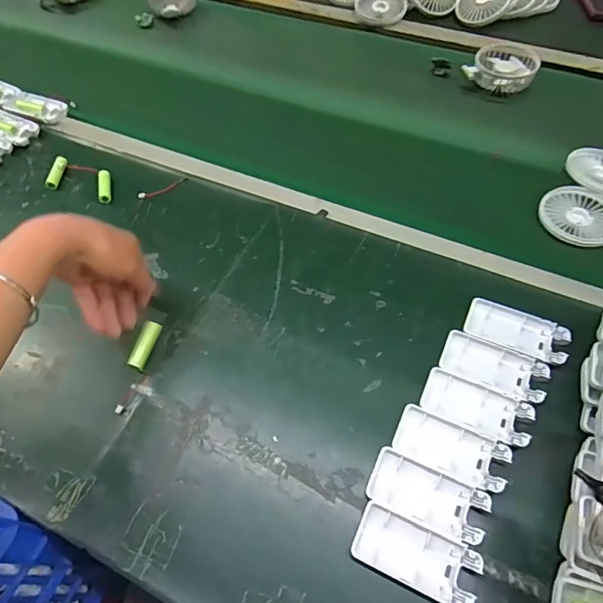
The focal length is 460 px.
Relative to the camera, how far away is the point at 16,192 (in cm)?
62.6

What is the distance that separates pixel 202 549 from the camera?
37.9 cm

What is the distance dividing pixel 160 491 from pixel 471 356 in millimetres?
312

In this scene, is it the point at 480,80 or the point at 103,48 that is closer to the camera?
the point at 480,80

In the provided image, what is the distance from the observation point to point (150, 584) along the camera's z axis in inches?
14.49

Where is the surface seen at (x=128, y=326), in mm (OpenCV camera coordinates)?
(-177, 26, 474)

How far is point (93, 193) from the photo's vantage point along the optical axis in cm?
61.0

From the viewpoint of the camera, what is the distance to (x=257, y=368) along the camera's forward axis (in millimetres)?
459

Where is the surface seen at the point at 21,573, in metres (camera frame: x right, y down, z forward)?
(-0.264, 0.257, 0.436)

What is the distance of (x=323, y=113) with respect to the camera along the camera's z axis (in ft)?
2.16

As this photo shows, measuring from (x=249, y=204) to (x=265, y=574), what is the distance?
0.40m

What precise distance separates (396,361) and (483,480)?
0.13m

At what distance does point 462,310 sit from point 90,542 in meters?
0.40

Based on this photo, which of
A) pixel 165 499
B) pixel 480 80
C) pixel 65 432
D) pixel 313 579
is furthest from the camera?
pixel 480 80

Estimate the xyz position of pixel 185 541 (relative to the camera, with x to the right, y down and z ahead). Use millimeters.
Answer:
(-96, 199, 383)

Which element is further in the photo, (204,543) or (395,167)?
(395,167)

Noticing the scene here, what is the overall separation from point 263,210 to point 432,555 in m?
0.41

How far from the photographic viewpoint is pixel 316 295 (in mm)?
501

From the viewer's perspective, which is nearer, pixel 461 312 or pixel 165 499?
pixel 165 499

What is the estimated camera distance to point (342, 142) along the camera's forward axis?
0.64m

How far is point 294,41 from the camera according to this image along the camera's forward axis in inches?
32.99

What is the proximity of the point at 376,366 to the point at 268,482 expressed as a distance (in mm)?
148

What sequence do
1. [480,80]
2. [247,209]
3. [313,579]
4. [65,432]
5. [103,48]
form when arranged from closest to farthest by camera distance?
1. [313,579]
2. [65,432]
3. [247,209]
4. [480,80]
5. [103,48]
